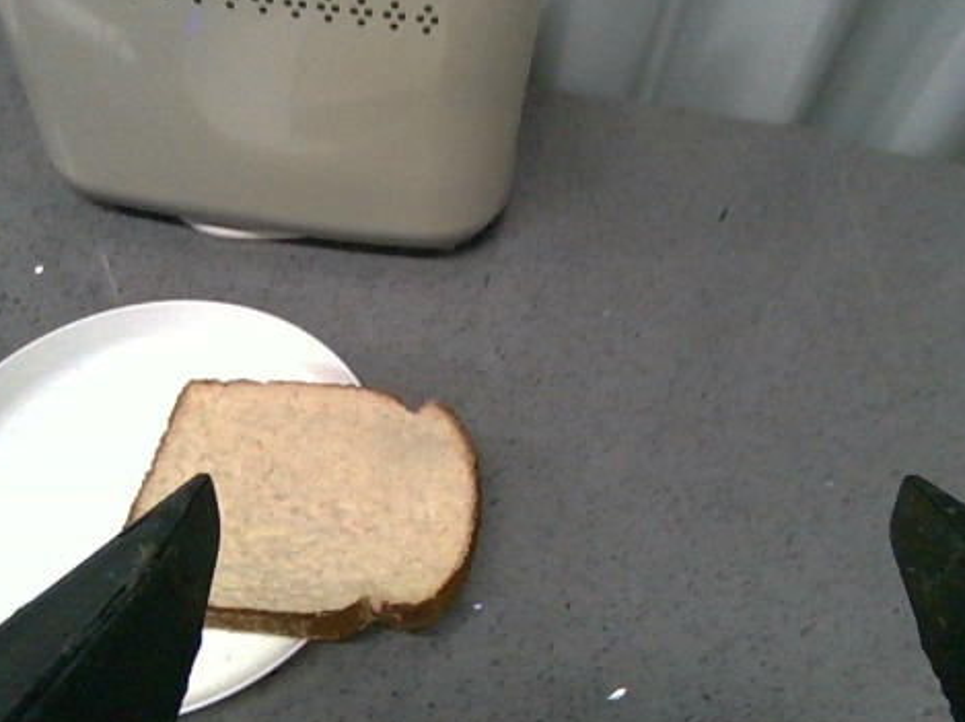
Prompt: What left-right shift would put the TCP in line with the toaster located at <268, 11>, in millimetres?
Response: left: 92 mm

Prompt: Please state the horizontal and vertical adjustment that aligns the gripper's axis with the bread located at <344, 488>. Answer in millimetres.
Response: left: 58 mm, down: 149 mm

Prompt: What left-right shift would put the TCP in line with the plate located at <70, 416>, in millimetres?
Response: left: 186 mm

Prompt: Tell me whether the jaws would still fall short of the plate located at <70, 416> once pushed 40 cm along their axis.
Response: nope

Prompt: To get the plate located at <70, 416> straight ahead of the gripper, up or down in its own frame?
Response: down

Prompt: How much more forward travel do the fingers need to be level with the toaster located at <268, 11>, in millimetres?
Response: 274 mm

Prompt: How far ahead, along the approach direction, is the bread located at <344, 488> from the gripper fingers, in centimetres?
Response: 16.7 cm

